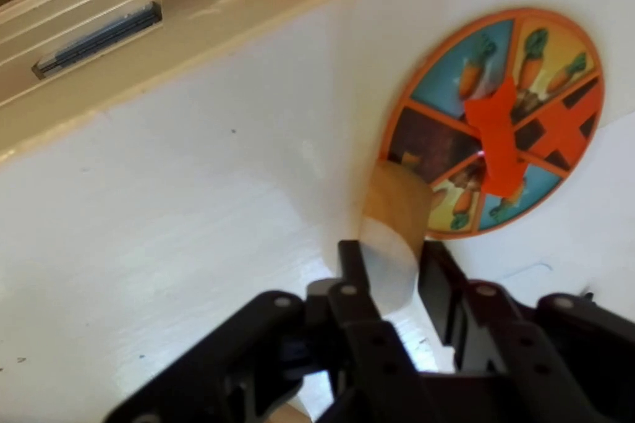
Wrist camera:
3D dist the dial at x=439, y=140 to the block at x=397, y=206	3.3cm
range to the block	16.6cm
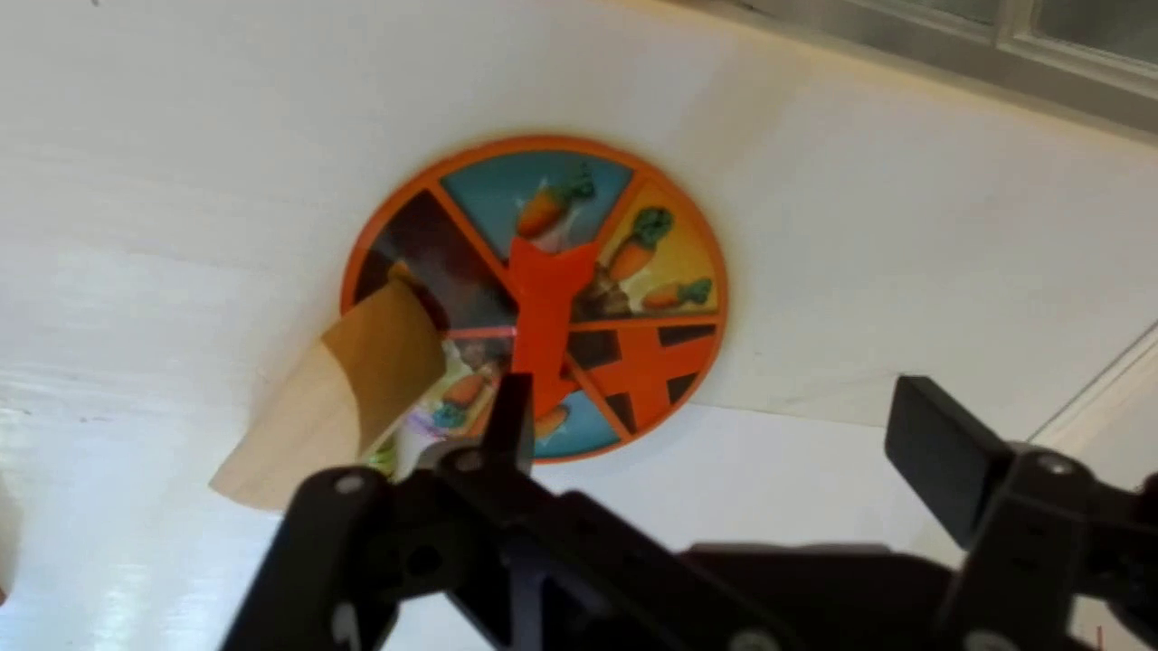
range to the wooden block	15.1cm
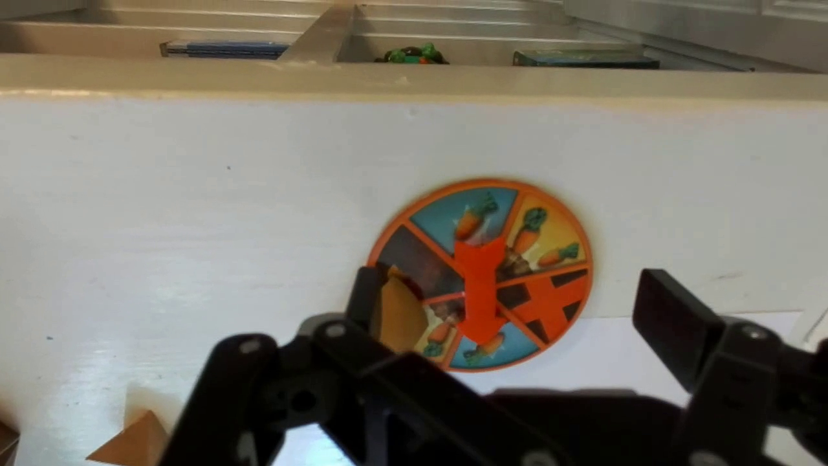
range to the round carrot-picture disc	20.8cm
